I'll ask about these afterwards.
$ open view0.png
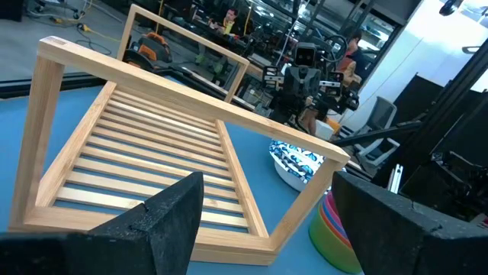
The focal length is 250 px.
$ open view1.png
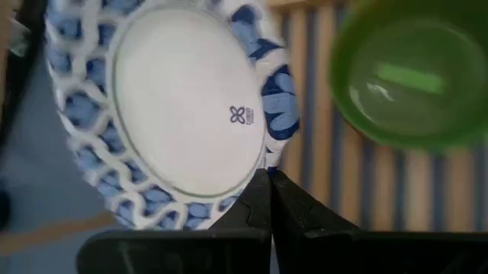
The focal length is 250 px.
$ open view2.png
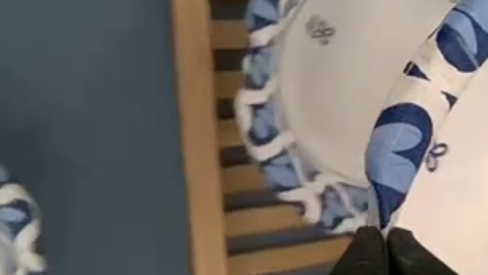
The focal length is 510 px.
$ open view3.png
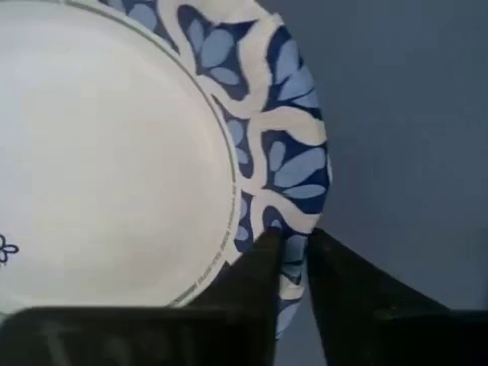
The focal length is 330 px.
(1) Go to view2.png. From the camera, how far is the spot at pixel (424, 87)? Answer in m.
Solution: roughly 0.112 m
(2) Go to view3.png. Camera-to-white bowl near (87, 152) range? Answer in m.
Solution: roughly 0.138 m
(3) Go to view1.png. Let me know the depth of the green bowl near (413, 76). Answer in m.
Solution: roughly 0.212 m
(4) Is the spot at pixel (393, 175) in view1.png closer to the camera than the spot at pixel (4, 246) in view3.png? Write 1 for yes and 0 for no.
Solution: 0
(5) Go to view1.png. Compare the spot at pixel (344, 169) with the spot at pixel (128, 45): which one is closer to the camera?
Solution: the spot at pixel (128, 45)
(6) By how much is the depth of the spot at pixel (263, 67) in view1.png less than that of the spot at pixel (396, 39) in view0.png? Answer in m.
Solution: 4.308 m
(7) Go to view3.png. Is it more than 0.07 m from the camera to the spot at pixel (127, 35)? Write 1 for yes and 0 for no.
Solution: 1
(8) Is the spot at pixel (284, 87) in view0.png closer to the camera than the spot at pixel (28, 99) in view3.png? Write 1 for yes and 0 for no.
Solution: 0
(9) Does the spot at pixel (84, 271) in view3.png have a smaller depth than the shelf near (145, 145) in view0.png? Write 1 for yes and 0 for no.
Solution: 1
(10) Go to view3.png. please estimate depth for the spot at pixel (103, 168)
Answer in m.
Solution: roughly 0.139 m
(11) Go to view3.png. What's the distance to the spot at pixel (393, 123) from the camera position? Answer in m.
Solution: roughly 0.146 m
